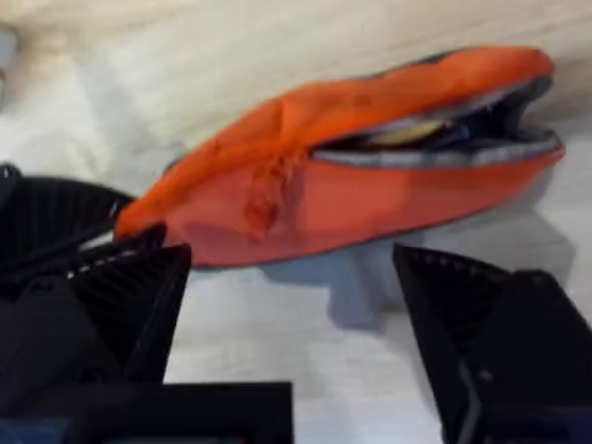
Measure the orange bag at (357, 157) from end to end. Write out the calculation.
True size ~ 18.8 cm
Edges: (119, 215), (518, 118)
Size in the image = sqrt((518 - 119)**2 + (215 - 118)**2) = 411 px
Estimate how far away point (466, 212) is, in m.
0.223
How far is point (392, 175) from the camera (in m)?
0.192
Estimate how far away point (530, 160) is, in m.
0.190
